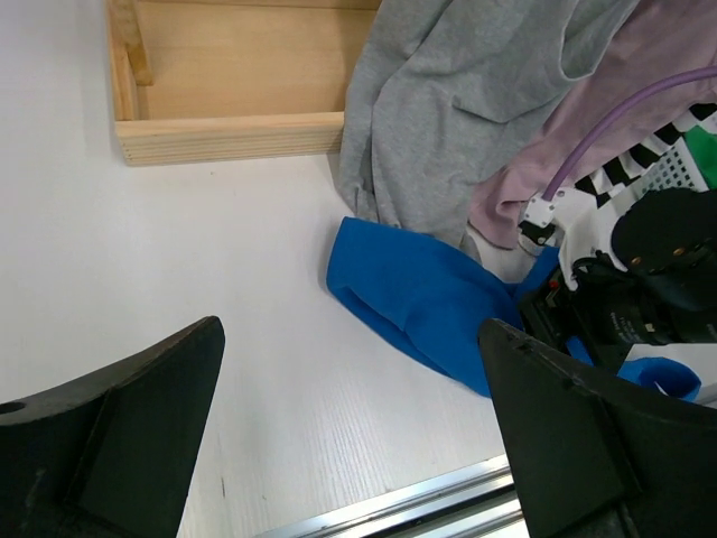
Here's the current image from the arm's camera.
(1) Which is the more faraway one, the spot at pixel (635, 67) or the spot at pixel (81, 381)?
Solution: spot at pixel (635, 67)
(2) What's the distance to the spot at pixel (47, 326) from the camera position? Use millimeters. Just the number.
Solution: 366
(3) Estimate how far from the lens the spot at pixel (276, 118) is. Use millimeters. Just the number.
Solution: 436
